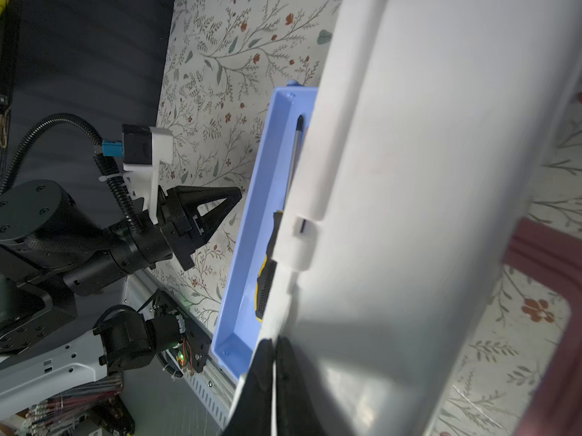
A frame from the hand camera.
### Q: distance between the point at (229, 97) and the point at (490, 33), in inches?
17.9

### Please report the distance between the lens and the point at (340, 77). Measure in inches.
2.6

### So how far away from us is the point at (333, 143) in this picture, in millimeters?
71

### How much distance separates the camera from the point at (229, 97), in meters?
0.443

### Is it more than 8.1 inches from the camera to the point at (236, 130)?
yes

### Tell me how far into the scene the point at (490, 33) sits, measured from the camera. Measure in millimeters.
54

